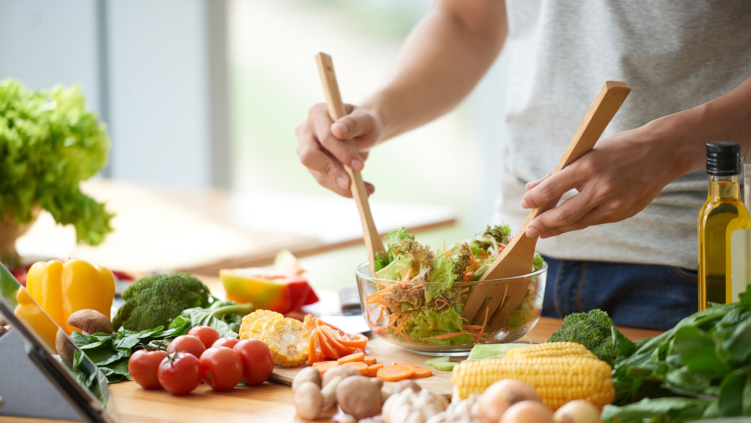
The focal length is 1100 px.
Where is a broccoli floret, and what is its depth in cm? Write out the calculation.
Location: (160, 300)
Edges: (112, 320), (205, 285)
Apparent size = sqrt((205 - 112)**2 + (320 - 285)**2) = 99 px
Real size ~ 11.2 cm
Depth = focal length * real size / apparent size = 1100 * 11.2 / 99 = 124.4 cm
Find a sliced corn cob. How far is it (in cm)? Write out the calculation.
Location: (541, 377)
Edges: (453, 372), (612, 382)
Apparent size = sqrt((612 - 453)**2 + (382 - 372)**2) = 159 px
Real size ~ 13.8 cm
Depth = focal length * real size / apparent size = 1100 * 13.8 / 159 = 95.5 cm
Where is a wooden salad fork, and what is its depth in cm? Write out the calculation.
Location: (520, 245)
Edges: (480, 324), (617, 83)
Apparent size = sqrt((617 - 480)**2 + (324 - 83)**2) = 277 px
Real size ~ 28.5 cm
Depth = focal length * real size / apparent size = 1100 * 28.5 / 277 = 113.2 cm
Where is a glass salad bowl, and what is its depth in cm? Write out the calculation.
Location: (444, 311)
Edges: (363, 311), (538, 314)
Apparent size = sqrt((538 - 363)**2 + (314 - 311)**2) = 175 px
Real size ~ 18.2 cm
Depth = focal length * real size / apparent size = 1100 * 18.2 / 175 = 114.4 cm
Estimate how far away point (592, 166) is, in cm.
106.2
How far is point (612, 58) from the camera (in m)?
1.332
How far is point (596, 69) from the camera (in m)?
1.362
